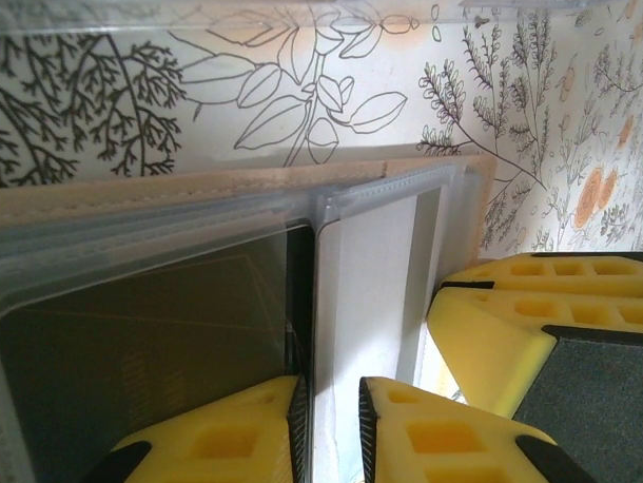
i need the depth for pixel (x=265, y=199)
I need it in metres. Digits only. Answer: 0.082
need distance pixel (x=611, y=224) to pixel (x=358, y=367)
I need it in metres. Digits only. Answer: 0.303
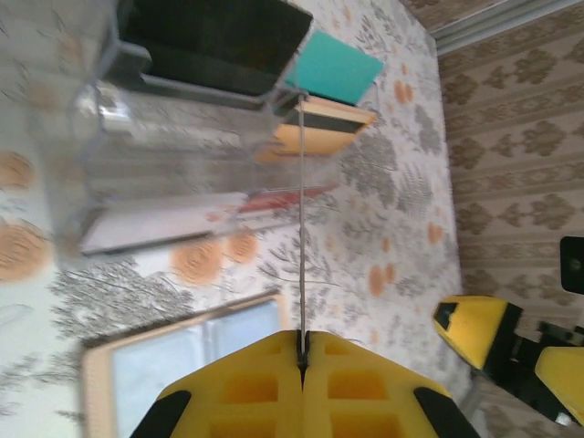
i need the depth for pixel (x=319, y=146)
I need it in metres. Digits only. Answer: 0.262
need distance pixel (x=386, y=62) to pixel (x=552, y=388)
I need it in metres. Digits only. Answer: 0.481
